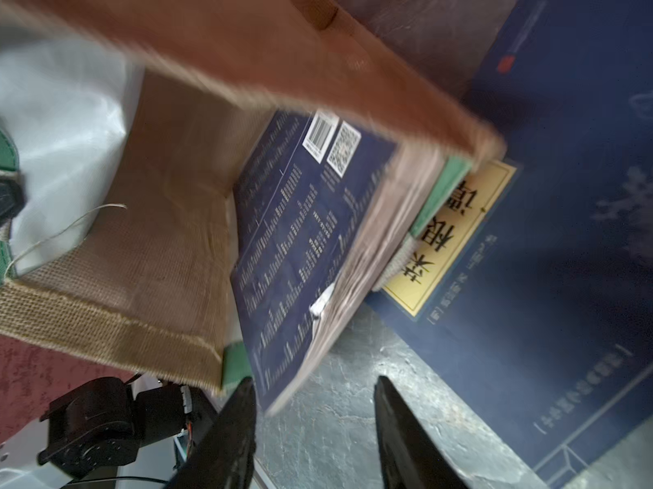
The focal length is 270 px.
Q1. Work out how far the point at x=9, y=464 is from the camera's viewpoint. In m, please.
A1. 0.27 meters.

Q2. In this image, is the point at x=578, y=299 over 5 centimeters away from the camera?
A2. Yes.

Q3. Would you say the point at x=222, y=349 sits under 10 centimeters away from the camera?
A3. No.

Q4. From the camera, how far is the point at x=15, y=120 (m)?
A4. 0.11 meters.

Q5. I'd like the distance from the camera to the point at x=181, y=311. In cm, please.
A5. 20 centimeters.

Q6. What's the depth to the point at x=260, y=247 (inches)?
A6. 8 inches.

